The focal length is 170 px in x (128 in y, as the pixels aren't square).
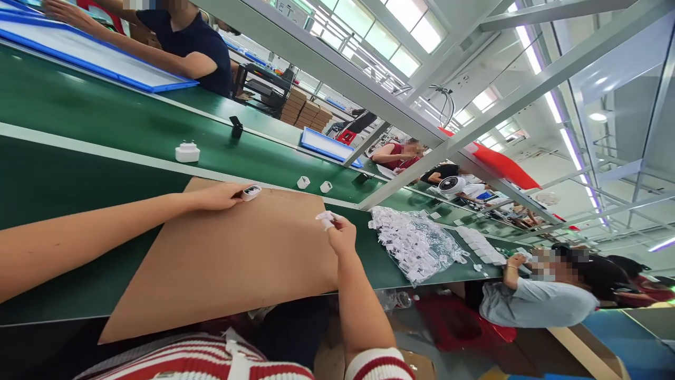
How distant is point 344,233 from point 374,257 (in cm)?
28.0

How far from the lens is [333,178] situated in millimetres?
953

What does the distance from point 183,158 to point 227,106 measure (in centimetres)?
74.3

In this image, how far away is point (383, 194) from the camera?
2.127ft

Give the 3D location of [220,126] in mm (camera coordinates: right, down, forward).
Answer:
(-513, -365, 704)

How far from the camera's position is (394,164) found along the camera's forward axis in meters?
1.555

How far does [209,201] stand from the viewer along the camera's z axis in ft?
1.073

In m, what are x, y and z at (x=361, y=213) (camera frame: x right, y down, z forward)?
(0.096, 0.131, 0.737)

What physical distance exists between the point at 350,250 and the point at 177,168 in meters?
0.502

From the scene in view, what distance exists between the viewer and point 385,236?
63.1 cm

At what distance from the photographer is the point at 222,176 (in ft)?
1.480

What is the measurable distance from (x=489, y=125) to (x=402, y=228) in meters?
0.544

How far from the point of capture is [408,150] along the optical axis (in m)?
1.527

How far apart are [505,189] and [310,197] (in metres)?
1.028

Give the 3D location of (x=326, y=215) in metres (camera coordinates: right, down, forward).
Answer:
(-0.034, 0.080, 0.413)

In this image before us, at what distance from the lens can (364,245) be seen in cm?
60.1

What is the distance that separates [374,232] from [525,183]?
636 millimetres

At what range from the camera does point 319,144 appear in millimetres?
1033
